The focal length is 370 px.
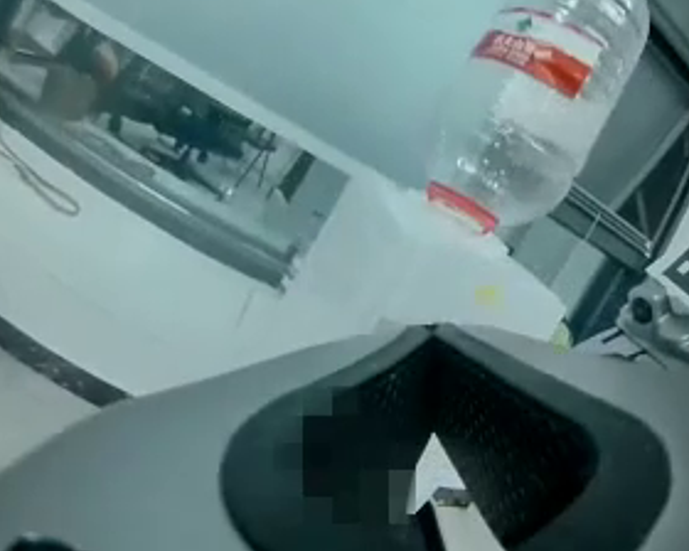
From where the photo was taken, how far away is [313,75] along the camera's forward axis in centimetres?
96.2

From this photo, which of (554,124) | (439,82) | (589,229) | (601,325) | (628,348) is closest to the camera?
(628,348)

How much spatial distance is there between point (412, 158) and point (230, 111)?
1.882 feet

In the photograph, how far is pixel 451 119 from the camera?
469 mm

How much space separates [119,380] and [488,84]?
3.332ft

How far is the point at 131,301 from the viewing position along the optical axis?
0.85 meters

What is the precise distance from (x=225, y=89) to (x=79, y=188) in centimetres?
47.7

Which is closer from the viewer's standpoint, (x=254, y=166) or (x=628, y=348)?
(x=628, y=348)

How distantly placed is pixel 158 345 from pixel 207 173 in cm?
52.1

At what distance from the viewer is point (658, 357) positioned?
0.581ft

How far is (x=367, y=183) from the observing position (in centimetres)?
55.3

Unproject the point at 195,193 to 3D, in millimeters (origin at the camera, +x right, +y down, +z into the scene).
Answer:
(-465, -235, 1133)

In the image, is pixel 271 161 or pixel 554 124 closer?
pixel 554 124

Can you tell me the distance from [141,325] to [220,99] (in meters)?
0.61

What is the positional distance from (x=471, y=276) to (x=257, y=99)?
84.6cm

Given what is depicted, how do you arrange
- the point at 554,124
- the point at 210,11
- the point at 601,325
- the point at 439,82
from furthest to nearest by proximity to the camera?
the point at 601,325, the point at 439,82, the point at 210,11, the point at 554,124

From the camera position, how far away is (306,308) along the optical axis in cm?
59.2

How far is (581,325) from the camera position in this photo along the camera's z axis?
5.022 feet

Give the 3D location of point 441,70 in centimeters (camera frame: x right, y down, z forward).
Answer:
(28.5, -61.7, 98.1)

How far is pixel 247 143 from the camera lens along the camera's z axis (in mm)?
1077

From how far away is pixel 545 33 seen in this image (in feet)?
1.20

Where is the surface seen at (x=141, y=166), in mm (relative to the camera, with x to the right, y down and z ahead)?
(-646, -305, 1102)

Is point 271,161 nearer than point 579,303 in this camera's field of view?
Yes
